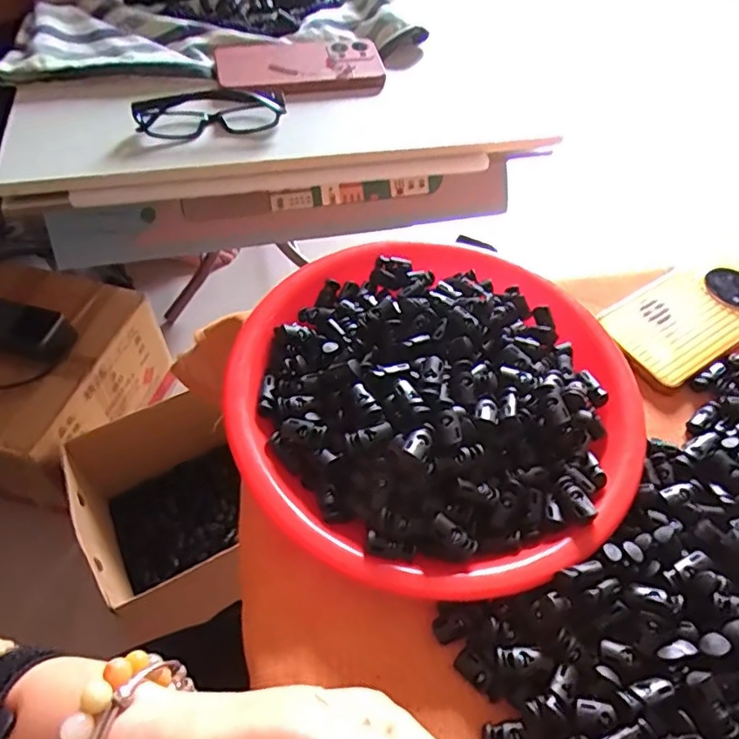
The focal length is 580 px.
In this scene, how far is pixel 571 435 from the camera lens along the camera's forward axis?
0.350 metres

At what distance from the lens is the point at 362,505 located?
1.063 ft

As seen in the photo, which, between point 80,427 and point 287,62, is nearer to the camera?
point 287,62

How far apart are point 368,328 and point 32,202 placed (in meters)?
0.323

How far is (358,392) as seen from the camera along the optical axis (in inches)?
13.63

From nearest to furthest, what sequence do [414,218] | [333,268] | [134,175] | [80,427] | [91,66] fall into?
[333,268] → [134,175] → [91,66] → [414,218] → [80,427]

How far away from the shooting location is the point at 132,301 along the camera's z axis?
0.821m

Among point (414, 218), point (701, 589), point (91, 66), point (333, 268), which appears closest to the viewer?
point (701, 589)

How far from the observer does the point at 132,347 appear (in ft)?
2.694

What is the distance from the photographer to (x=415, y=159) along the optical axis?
542 mm

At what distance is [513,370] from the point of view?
36.5 centimetres

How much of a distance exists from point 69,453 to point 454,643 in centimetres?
58.4

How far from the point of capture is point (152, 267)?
105.0 cm

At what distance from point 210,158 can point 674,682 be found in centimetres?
50.1

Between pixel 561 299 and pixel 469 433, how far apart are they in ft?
0.507

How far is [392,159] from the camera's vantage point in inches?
21.10

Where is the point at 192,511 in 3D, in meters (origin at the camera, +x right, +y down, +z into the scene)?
(-0.242, 0.194, 0.787)

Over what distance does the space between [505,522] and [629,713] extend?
102mm

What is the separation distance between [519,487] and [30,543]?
3.075 ft

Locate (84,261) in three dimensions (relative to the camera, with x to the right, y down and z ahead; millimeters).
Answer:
(-297, -113, 602)

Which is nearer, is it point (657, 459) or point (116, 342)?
point (657, 459)

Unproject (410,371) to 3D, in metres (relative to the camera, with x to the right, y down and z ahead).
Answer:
(0.026, 0.001, 0.365)

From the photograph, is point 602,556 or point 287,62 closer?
point 602,556
